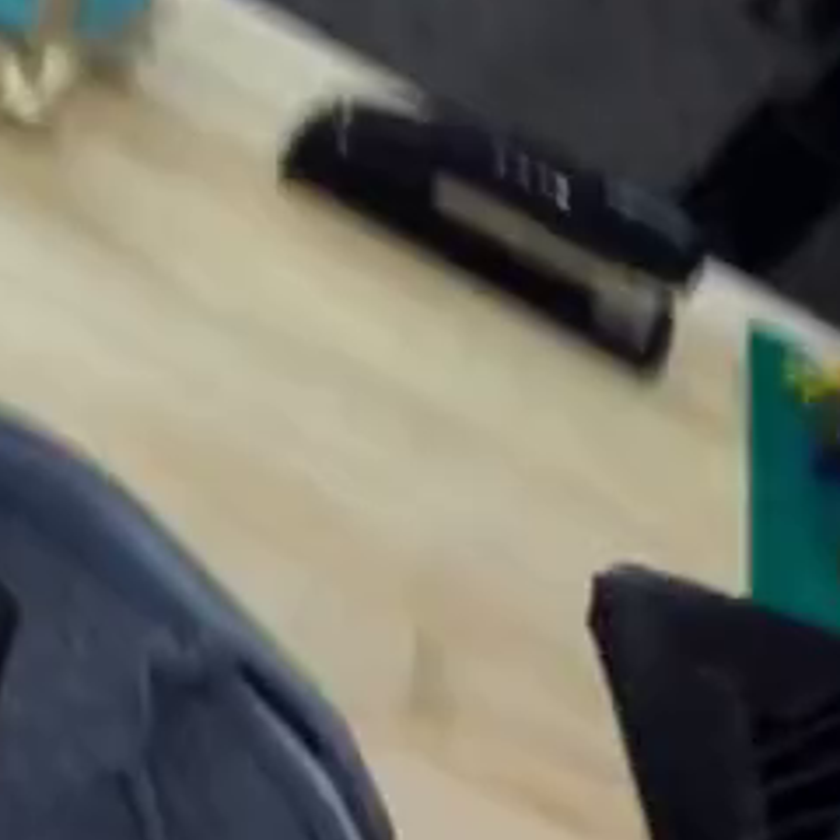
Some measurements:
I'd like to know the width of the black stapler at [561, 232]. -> 5.6 cm
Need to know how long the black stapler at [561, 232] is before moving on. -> 16.0 cm
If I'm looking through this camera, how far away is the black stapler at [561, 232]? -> 51.5 cm
